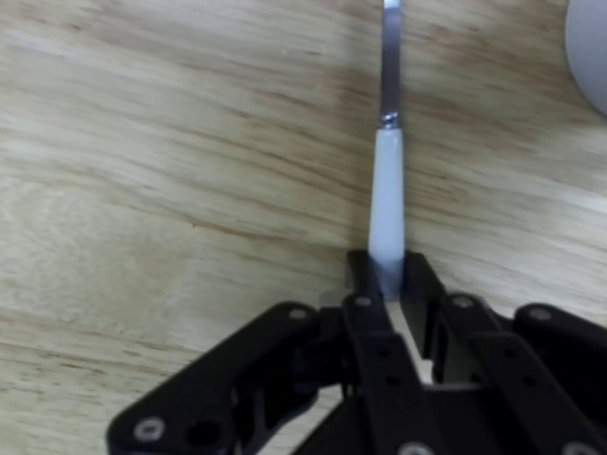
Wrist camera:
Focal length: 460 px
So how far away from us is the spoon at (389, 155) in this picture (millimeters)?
154 millimeters
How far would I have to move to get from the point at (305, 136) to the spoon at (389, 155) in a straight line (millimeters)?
29 millimeters
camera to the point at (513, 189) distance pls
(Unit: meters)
0.164 meters
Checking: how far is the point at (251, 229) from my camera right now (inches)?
6.5 inches
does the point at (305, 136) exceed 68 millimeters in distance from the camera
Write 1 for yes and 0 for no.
1
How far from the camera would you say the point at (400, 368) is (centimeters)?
9.3 centimeters
